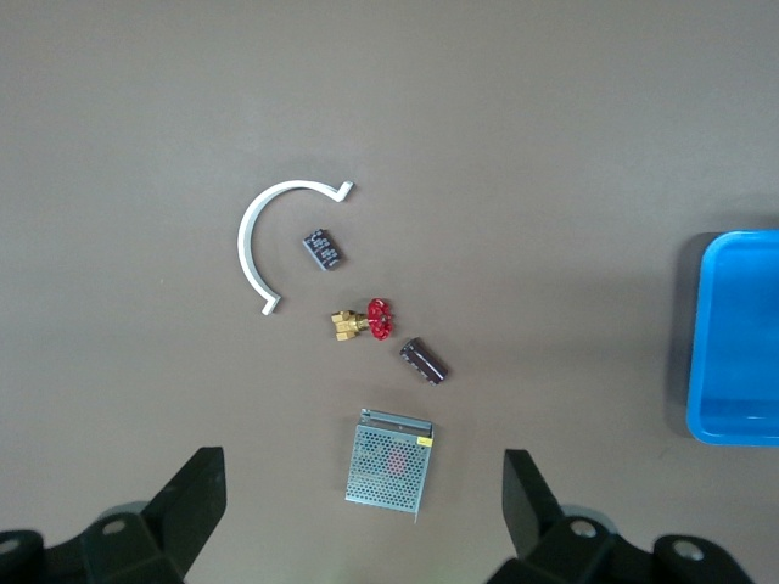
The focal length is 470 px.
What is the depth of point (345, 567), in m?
0.681
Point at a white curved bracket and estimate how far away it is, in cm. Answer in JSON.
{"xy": [250, 218], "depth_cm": 59.2}
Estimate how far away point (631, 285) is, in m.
0.588
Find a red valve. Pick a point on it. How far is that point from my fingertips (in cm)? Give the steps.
Where the fingertips would meet: at (363, 475), depth ≈ 16.4 cm
Red valve: at (380, 316), depth ≈ 57.4 cm
Ahead = object depth − fingertip depth = 57.4 − 16.4 = 41.0 cm
Right of the fingertips ≈ -0.5 cm
Down from the fingertips ≈ -3.8 cm
Total distance = √(ahead² + right² + down²) = √(41.0² + (-0.5)² + (-3.8)²) = 41.2 cm
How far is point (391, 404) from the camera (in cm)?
63.7
